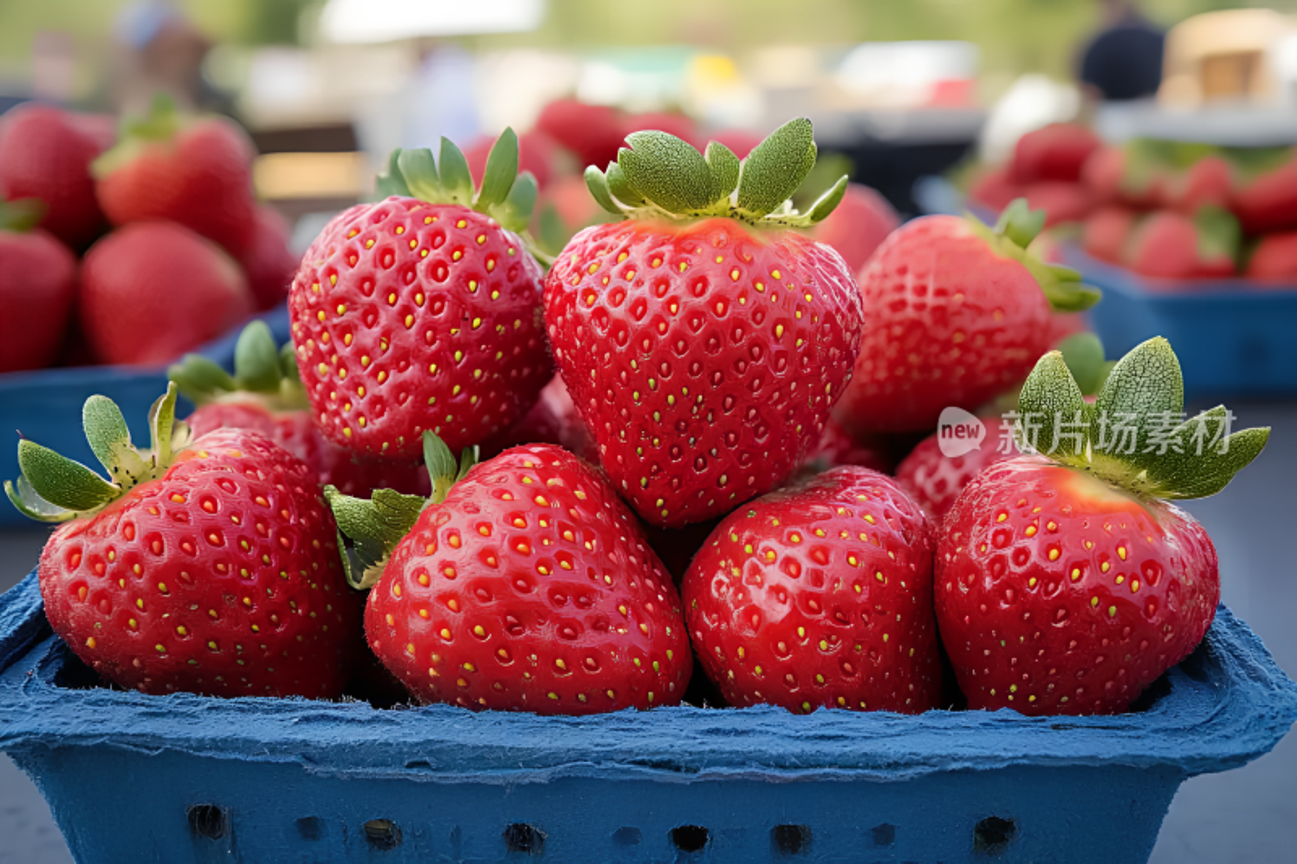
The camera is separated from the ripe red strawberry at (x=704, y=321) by 17.3 cm.
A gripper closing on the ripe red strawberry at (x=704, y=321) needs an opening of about 3.8 cm.
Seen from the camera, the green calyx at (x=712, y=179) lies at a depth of 17.7 cm.
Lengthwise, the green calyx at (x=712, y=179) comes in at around 3.1 cm.
